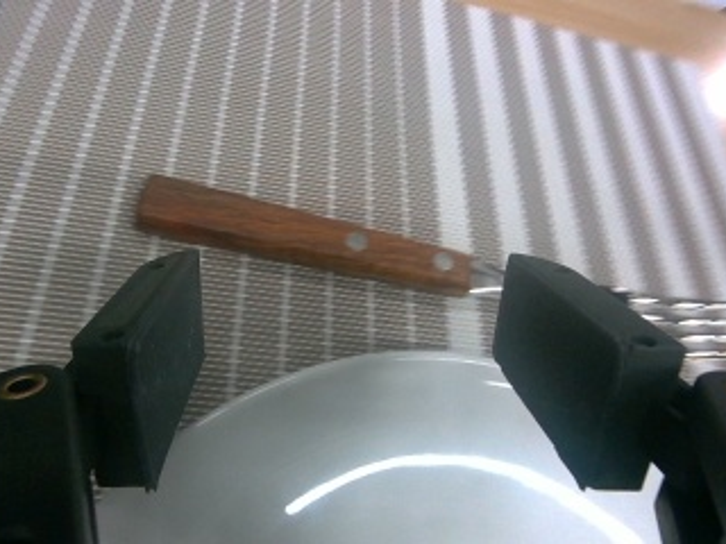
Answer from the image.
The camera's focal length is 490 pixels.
If something struck the short dark wooden handle on its left as seen in the photo, would the short dark wooden handle move toward the middle or the edge of the frame?

the middle

Suppose someone pokes the short dark wooden handle so it slides right in the picture; does it go away from the centre or toward the centre of the frame?

toward the centre

